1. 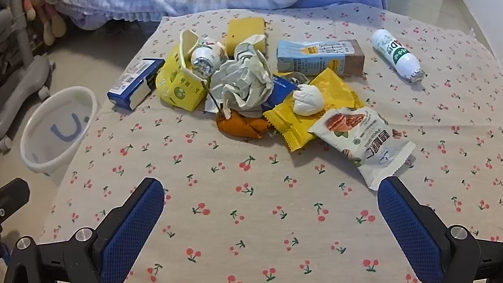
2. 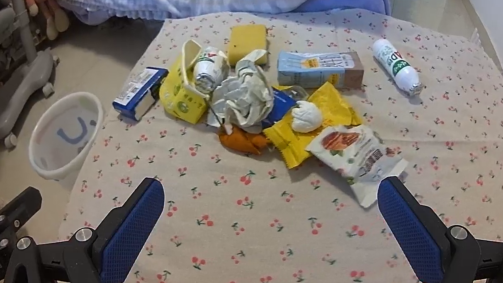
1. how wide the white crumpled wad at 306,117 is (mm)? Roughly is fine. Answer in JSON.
{"estimate_mm": 36}
